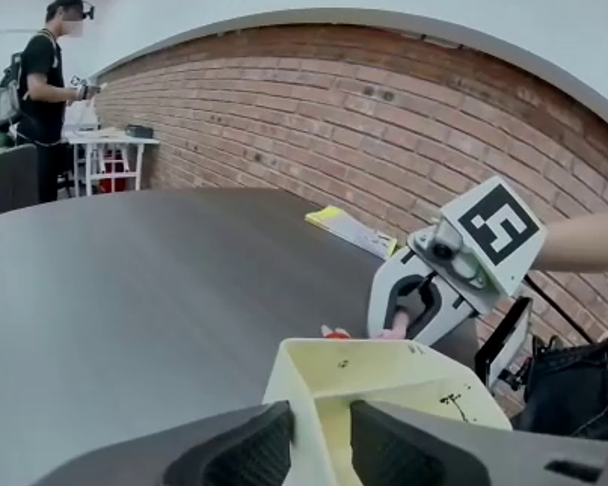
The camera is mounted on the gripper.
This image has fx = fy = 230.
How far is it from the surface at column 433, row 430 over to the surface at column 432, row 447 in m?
0.010 meters

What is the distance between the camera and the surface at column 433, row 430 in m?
0.059 meters

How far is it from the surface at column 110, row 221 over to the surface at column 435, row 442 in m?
0.510 meters

